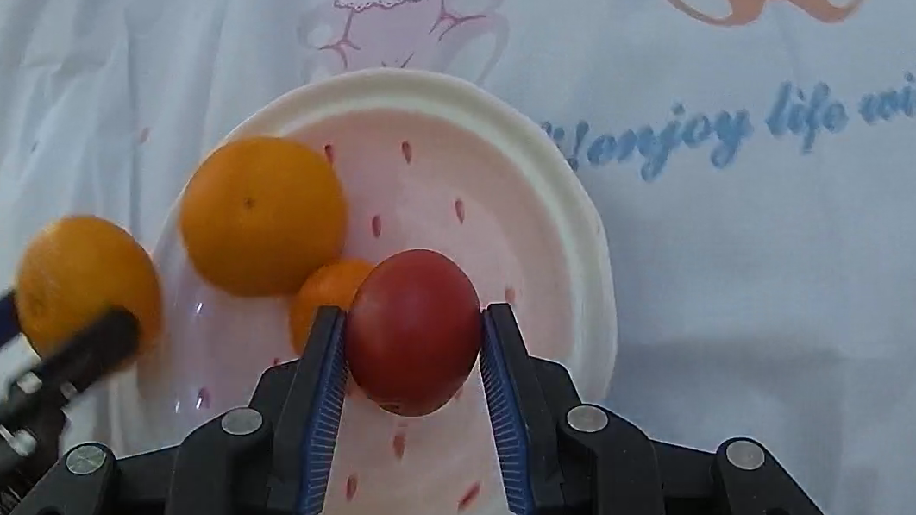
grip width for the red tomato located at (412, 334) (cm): 2.8
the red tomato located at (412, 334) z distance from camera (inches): 4.1
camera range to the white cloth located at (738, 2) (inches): 6.5
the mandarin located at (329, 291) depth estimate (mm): 176
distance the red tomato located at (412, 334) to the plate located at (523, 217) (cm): 8.4
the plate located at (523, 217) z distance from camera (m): 0.177
